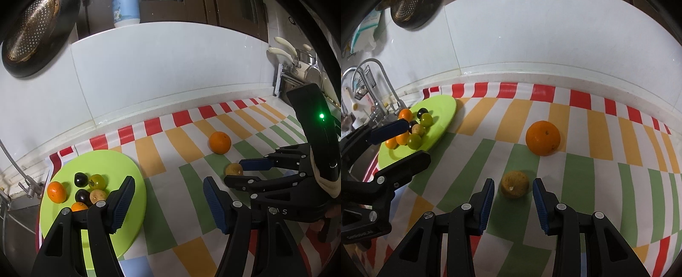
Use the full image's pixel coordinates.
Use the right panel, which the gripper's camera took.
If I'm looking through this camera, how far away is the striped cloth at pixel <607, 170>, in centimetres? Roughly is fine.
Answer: 13 centimetres
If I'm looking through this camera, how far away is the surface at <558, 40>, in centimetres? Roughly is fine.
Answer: 17 centimetres
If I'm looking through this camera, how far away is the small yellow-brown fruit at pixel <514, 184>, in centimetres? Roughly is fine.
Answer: 12 centimetres
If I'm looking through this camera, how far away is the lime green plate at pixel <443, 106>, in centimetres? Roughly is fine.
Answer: 24 centimetres
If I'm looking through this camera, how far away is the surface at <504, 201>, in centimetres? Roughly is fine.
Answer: 13 centimetres
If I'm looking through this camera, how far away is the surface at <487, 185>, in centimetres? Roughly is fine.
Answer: 11 centimetres
